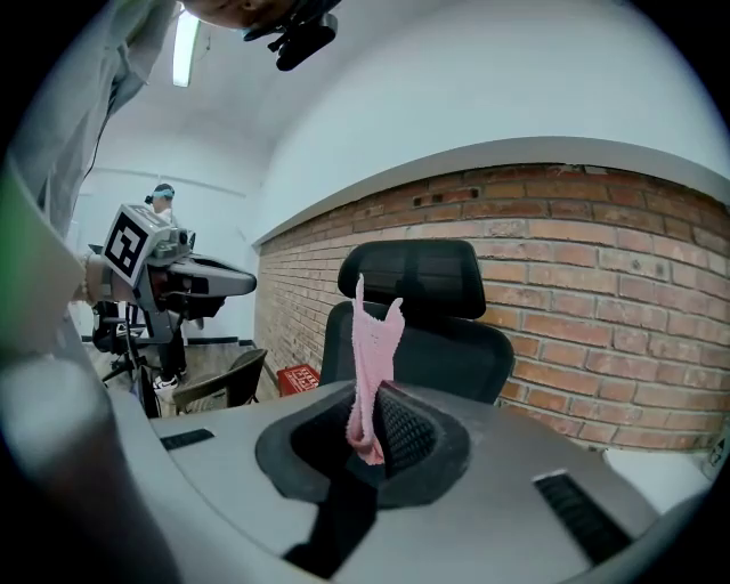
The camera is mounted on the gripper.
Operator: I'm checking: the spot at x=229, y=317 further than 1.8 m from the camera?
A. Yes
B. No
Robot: A. Yes
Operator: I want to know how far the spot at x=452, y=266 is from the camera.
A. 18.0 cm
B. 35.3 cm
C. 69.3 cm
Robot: B. 35.3 cm
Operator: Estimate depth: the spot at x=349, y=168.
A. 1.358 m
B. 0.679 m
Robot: B. 0.679 m
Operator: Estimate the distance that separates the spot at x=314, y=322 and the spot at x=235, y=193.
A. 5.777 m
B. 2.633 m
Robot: B. 2.633 m
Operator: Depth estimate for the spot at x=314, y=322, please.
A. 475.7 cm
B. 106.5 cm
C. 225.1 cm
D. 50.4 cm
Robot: B. 106.5 cm
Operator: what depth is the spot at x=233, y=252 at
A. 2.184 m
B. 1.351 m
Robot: A. 2.184 m
